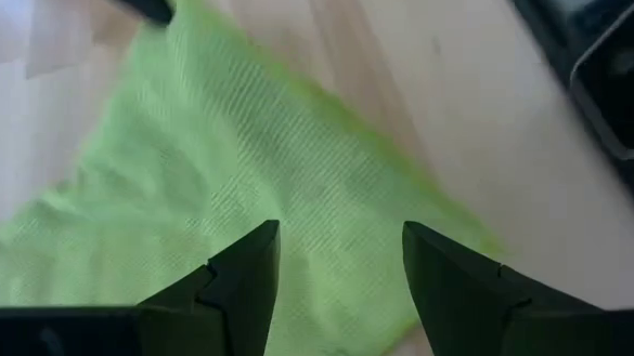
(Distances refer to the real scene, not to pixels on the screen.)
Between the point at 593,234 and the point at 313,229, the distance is 102 millimeters.
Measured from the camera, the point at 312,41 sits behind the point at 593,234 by 43 millimeters.
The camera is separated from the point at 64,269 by 148 millimeters.
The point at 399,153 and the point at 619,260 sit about 85 millimeters from each other.
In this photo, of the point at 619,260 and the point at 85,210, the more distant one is the point at 85,210.
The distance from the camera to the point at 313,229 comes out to 140 millimeters.
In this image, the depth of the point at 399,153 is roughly 147 millimeters.
